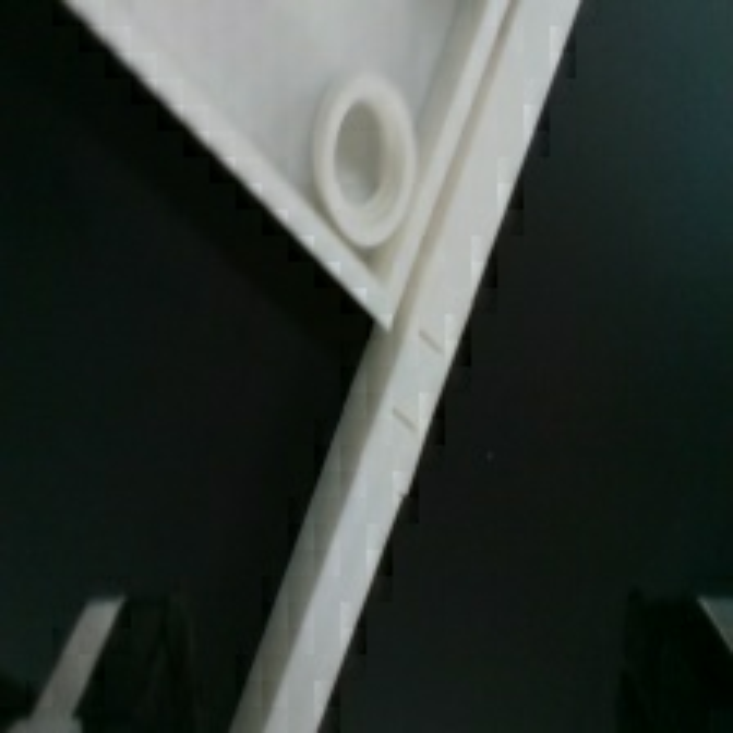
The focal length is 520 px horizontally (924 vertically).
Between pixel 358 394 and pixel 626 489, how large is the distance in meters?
0.155

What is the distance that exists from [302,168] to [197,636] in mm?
124

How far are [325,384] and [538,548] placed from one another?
12.5 centimetres

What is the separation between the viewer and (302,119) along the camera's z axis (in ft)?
0.646

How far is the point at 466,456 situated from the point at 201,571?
0.123 m

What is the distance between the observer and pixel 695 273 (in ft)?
0.854

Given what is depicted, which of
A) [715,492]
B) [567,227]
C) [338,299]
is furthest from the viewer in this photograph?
[715,492]

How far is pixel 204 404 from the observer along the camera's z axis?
0.210 metres

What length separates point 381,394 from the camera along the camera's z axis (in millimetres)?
202

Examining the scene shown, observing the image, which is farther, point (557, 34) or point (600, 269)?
point (600, 269)

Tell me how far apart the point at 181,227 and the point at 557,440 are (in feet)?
0.600

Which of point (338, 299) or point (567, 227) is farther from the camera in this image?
point (567, 227)

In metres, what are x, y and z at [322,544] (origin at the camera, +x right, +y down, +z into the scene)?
(-0.020, 0.042, 0.211)

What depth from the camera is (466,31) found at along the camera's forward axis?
0.641 feet

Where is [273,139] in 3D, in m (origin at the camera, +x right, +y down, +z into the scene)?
(-0.037, -0.047, 0.195)

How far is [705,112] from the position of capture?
0.245 meters

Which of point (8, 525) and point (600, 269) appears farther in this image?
point (600, 269)

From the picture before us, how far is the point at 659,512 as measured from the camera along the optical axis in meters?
0.284

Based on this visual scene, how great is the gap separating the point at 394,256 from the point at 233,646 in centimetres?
12.4

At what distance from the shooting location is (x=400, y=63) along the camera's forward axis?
0.203 metres

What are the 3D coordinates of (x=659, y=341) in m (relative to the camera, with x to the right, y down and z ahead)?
(0.145, -0.005, 0.263)

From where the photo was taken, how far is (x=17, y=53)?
0.173 m

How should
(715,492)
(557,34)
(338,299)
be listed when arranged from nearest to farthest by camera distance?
(557,34)
(338,299)
(715,492)
